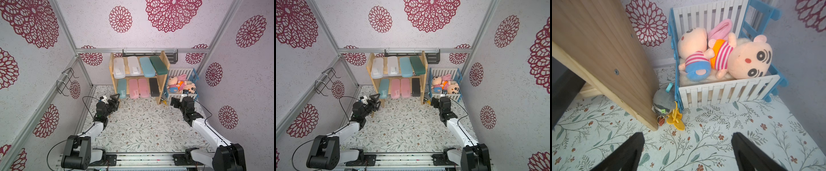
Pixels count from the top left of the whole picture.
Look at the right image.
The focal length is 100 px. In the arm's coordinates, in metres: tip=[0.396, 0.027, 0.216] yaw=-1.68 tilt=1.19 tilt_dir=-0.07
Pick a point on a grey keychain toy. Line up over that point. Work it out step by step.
Grey keychain toy: pixel (663, 102)
Spot straight below the gripper: (696, 160)
Offset right in the image ≈ -0.085 m
Offset up in the image ≈ 0.116 m
Image right, in the arm's axes = (cos(yaw), sin(yaw)) = (cos(-1.68), sin(-1.68)) = (-0.109, -0.994)
Image up, in the arm's axes = (-sin(yaw), cos(yaw)) = (0.994, -0.109)
Move = offset right × image right + offset up × image up = -0.085 × (-0.109, -0.994) + 0.116 × (0.994, -0.109) = (0.125, 0.072) m
Target = tip + move = (0.396, 0.027) + (0.125, 0.072) = (0.521, 0.099) m
Distance to move = √(0.125² + 0.072²) = 0.144 m
Lined up already (within 0.02 m)? 0.144 ≥ 0.02, so no
